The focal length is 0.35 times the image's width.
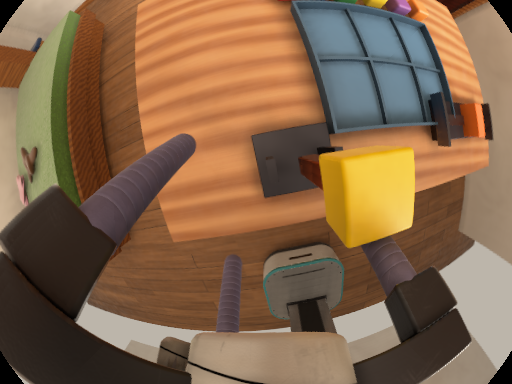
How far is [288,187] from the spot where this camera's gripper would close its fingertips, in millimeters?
148

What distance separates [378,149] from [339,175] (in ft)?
0.07

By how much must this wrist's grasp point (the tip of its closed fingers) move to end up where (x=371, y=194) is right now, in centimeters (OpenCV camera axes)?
(4.4, -0.7, -8.4)

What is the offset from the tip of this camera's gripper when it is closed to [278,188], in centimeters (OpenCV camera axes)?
(3.7, -1.4, 13.8)

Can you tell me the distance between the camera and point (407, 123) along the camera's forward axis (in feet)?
0.74

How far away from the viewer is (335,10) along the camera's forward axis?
199 mm

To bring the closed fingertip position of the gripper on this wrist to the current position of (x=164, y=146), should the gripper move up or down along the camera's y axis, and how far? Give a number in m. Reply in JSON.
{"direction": "up", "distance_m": 0.030}

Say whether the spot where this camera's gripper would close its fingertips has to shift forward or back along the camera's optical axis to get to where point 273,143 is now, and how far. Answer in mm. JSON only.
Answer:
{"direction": "forward", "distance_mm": 123}

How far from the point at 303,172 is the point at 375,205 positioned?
0.12 metres

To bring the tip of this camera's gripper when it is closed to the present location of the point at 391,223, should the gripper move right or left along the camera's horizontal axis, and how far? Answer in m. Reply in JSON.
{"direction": "right", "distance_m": 0.057}

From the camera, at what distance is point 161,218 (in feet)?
3.90

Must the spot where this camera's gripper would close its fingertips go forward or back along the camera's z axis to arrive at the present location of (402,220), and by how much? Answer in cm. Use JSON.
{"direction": "back", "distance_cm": 8.2}

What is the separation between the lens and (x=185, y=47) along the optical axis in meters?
0.24

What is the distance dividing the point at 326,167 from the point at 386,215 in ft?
0.11

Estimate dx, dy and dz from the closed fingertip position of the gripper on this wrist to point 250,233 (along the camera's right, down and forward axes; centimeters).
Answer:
(-3.4, 26.5, 103.3)

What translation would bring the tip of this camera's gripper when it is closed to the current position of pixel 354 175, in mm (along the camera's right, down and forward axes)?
(36, -14, -85)

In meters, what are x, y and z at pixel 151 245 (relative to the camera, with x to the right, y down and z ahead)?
(-0.845, 0.433, 1.257)

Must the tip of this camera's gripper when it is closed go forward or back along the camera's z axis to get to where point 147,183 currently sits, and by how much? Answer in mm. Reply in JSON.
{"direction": "back", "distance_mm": 85}

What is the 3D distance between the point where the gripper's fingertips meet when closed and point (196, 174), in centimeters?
19.1

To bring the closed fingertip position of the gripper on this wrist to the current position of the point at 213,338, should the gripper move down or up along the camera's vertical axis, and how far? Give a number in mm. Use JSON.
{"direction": "down", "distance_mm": 25}
